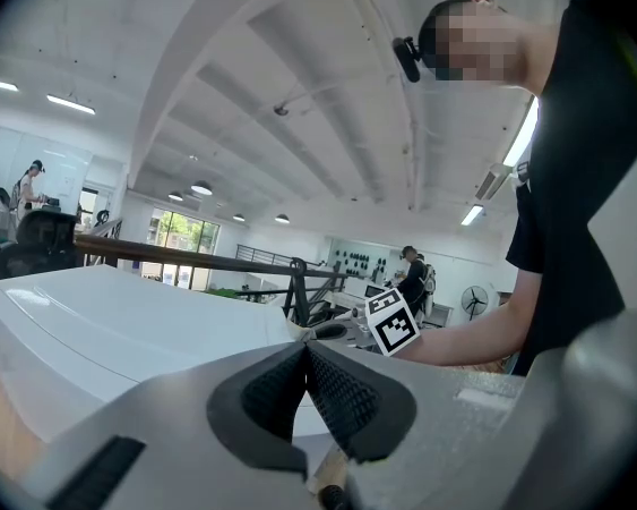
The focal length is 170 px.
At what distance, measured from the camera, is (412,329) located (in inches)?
9.10

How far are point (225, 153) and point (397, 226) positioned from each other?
5283 mm

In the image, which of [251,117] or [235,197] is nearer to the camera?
[251,117]

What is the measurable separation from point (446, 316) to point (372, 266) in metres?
2.676

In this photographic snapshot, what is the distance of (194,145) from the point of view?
328.3 centimetres

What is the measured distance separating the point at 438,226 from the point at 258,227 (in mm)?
6261

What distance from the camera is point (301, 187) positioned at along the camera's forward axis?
528.0 centimetres

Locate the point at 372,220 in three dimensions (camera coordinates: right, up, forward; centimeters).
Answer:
(173.0, 109.3, 526.6)

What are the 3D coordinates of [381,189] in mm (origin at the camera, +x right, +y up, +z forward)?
(1817, 1846, 4566)

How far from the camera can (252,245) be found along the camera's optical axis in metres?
6.430

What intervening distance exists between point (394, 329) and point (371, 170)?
439.2 centimetres

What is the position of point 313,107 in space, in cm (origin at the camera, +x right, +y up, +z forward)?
(-3.9, 239.9, 225.6)

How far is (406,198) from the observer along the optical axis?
4.603m

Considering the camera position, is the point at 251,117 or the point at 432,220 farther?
the point at 432,220

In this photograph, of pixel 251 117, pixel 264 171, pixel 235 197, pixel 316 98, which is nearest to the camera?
pixel 316 98

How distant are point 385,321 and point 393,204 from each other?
564.4cm

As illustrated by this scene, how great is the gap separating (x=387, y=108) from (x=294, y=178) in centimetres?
328.7

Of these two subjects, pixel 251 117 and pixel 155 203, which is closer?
pixel 251 117

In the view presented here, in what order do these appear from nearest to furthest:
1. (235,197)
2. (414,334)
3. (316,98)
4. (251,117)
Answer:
1. (414,334)
2. (316,98)
3. (251,117)
4. (235,197)

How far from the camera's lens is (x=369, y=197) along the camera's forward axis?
5174mm

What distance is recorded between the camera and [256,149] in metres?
3.606

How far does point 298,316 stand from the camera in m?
1.433

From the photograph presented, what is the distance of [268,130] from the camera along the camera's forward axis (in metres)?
2.881
